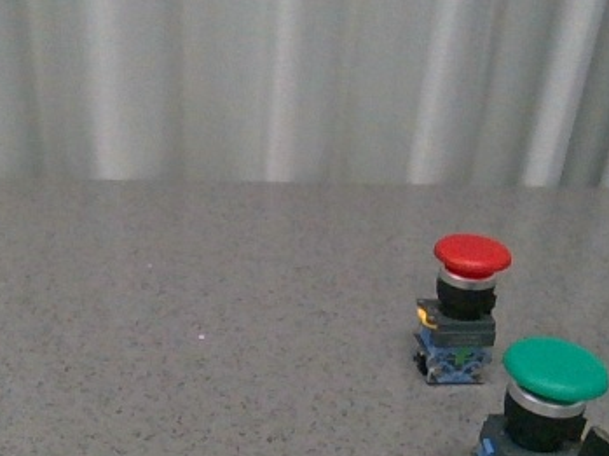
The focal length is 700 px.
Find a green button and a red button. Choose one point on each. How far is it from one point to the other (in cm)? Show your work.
Green button: at (554, 369), depth ≈ 26.3 cm
Red button: at (468, 255), depth ≈ 35.1 cm
Gap in the image plane ≈ 5.0 cm
Depth gap = 35.1 − 26.3 = 8.8 cm
Total distance = √(gap in the image plane² + depth gap²) = √(5.0² + 8.8²) = 10.1 cm
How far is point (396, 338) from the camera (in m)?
0.43
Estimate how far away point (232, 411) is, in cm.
36.0
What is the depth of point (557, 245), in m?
0.55
